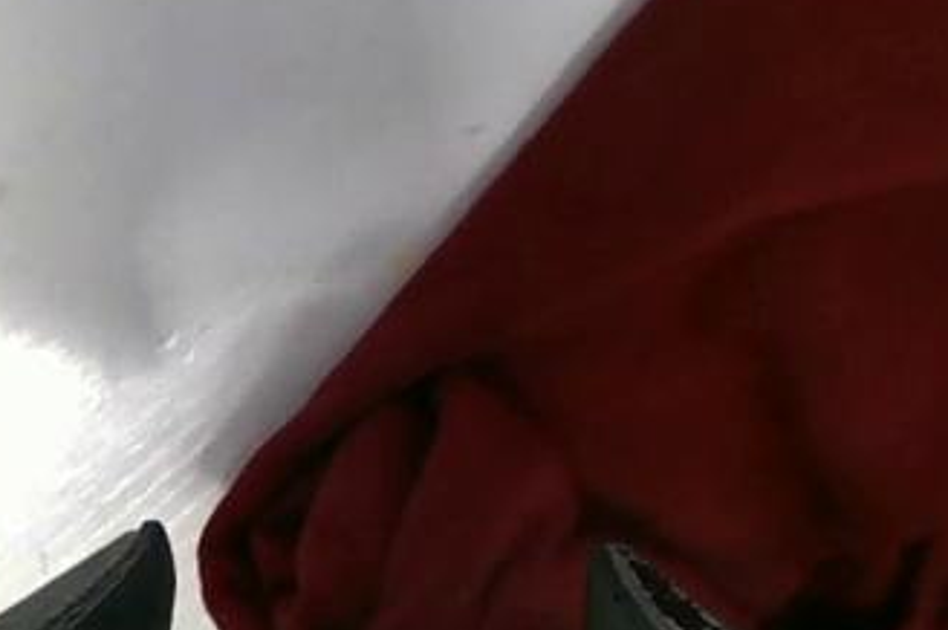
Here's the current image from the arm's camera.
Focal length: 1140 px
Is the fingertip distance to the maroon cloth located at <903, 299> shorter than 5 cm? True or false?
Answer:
False.
